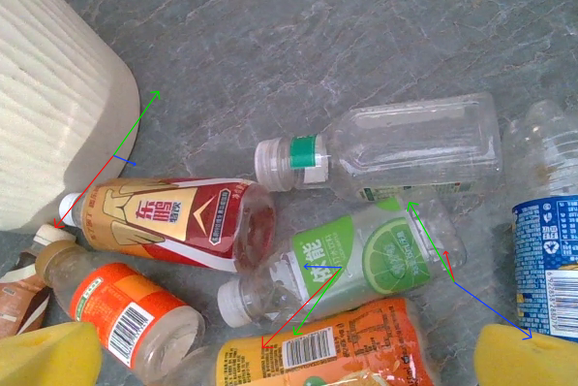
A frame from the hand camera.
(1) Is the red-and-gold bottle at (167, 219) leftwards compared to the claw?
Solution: Yes.
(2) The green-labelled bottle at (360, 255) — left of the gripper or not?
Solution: No.
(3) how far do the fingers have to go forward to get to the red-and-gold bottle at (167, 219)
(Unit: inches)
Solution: 6.4 in.
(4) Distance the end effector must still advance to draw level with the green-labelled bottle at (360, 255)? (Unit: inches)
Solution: 4.8 in.
